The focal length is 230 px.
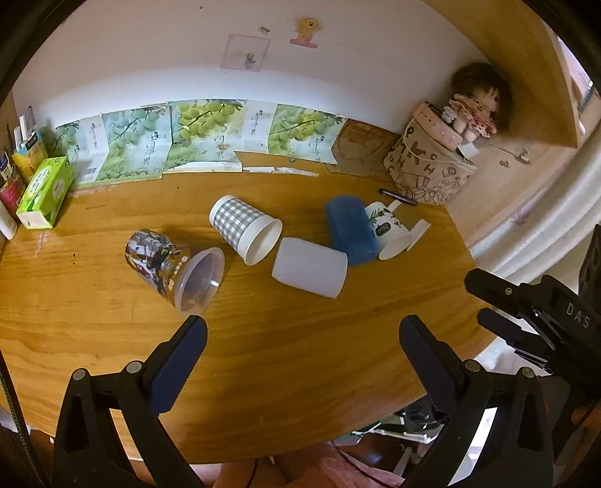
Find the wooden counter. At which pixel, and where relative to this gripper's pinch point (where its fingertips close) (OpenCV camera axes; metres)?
(286, 360), offset (-0.018, 0.102, 0.134)

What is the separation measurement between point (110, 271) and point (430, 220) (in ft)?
2.148

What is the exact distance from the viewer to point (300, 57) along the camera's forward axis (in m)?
0.299

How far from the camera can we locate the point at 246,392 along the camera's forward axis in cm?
23.0

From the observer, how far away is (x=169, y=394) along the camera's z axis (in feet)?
0.215

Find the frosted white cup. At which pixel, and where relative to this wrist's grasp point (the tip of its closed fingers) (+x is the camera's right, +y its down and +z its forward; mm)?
[310, 267], offset (12, -14, 152)

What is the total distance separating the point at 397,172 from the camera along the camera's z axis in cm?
51.6

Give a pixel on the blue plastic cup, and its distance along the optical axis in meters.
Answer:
(350, 229), 0.337 meters

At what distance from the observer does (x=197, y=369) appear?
8.93 inches

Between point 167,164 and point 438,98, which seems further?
point 438,98

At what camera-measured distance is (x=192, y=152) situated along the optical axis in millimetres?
389

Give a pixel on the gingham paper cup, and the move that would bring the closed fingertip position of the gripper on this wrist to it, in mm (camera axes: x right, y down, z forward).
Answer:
[244,228], offset (-67, -61, 140)

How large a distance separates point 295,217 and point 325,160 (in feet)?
0.619

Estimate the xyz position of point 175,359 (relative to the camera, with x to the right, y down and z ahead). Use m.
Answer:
(-0.050, 0.043, 0.074)

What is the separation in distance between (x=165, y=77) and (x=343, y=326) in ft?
1.650

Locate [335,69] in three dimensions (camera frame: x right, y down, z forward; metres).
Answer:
(0.065, -0.338, 0.329)

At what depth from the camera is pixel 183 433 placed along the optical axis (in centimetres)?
17.8

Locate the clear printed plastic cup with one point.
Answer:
[174,268]

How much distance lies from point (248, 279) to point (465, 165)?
0.531m

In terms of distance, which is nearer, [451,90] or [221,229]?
[221,229]

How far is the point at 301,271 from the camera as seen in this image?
28.2 cm

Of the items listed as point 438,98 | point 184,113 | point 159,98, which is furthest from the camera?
point 438,98
